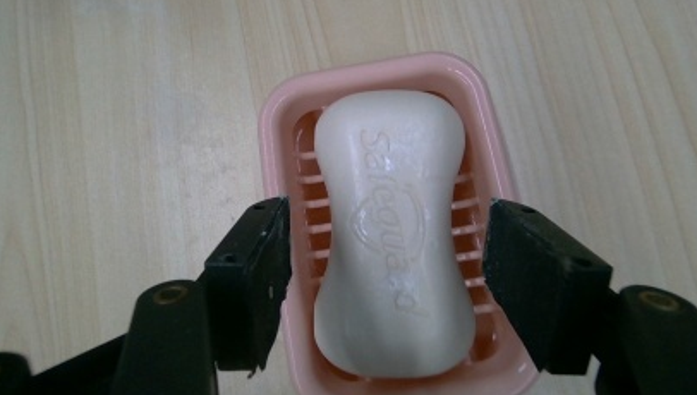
1. What's the range from the camera to point (x=141, y=225)? In mm, please. Leave out the unit.
168
2. What distance separates the pink plastic soap dish at (x=275, y=126) from point (x=472, y=251)? In mm, please. Leave out the unit.
87
3. I want to know how far point (x=157, y=119) is from the camera. In mm, please. Leave out the unit.
176
